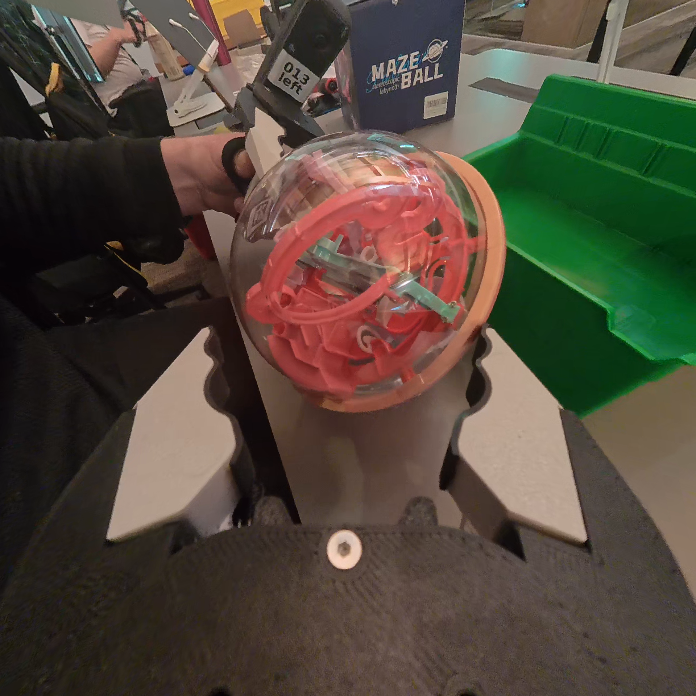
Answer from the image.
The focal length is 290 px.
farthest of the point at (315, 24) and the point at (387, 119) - the point at (387, 119)
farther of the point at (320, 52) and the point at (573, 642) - the point at (320, 52)
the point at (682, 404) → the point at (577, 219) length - 0.212 metres
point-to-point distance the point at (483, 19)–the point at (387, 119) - 4.494 metres
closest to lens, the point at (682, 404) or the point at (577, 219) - the point at (682, 404)
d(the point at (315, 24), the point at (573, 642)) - 0.359 metres
